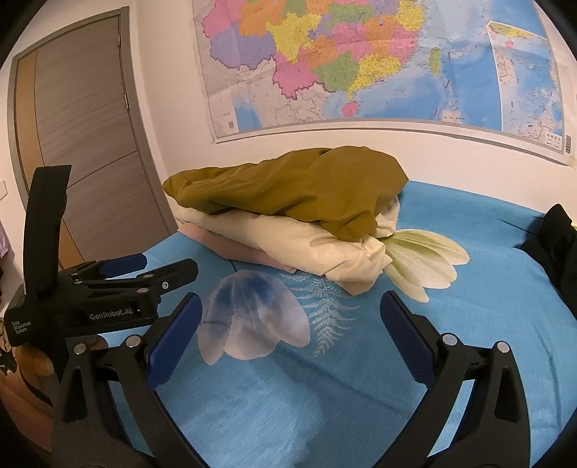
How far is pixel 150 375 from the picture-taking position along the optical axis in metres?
0.05

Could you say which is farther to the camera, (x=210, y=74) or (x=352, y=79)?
(x=210, y=74)

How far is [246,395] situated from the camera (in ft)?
0.47

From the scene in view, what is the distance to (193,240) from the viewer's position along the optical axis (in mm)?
390

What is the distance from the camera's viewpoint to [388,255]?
0.26m

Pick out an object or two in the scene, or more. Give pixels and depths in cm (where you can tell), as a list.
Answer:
- bed (325, 396): 13.4 cm
- grey door (82, 143)

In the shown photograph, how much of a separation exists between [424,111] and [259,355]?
0.38 m

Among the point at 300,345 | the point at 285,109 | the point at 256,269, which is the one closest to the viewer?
the point at 300,345

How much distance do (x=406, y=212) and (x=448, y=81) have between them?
0.731ft

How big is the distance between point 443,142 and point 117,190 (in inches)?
57.03

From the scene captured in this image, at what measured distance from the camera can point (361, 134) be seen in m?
0.35

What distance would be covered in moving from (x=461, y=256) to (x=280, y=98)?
0.44 meters

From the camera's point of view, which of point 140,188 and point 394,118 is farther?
point 140,188

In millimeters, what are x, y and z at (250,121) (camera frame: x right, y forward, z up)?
(-97, 510, 284)

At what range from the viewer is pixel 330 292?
231mm

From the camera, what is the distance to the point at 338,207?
208 mm

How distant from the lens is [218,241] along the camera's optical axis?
0.33 meters

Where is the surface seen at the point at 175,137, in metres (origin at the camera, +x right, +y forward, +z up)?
(-0.510, 0.841, 0.427)
